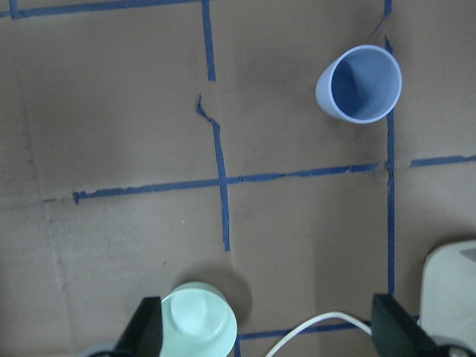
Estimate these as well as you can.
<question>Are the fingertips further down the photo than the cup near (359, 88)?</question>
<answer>Yes.</answer>
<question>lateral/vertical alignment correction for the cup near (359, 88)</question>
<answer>Correction is 14.3 cm to the right and 14.8 cm up.</answer>
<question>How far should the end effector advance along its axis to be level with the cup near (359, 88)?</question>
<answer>The cup near (359, 88) is 30.1 cm ahead.</answer>
